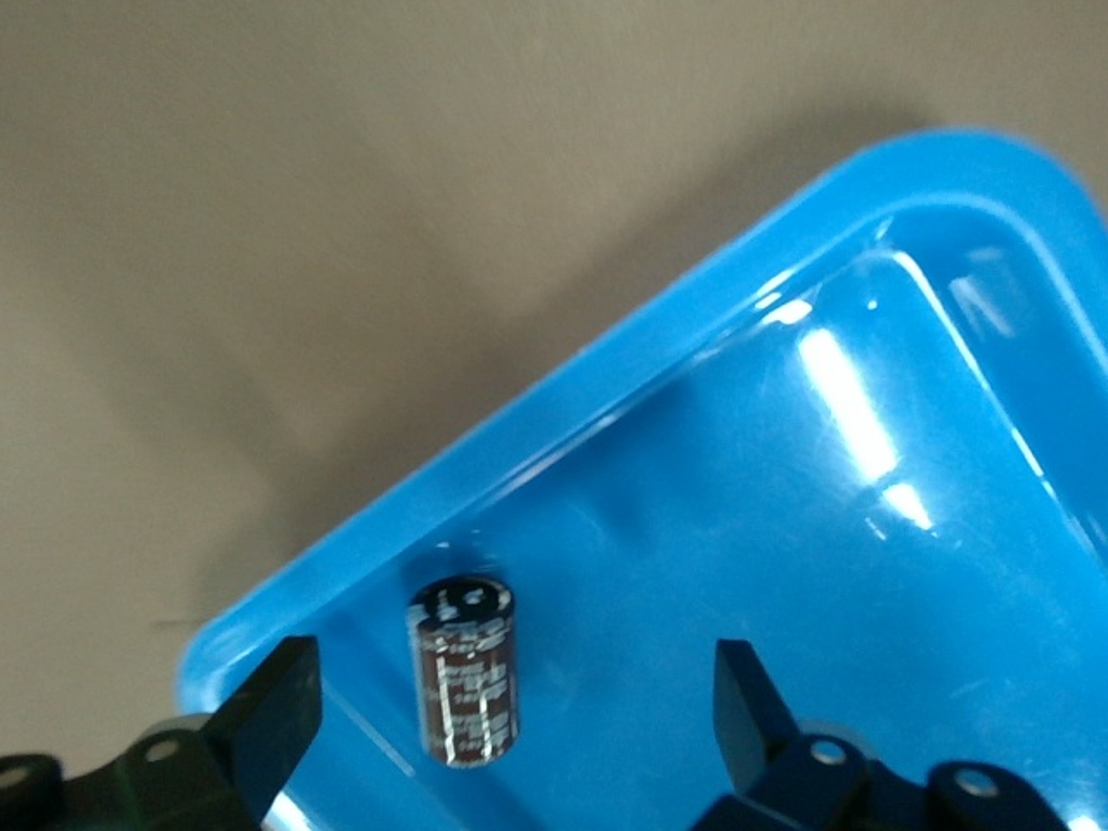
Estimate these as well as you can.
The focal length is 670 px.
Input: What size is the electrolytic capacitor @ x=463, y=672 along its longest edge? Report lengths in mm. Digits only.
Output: 54
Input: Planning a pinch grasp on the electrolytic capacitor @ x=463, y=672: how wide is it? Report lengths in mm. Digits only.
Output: 27
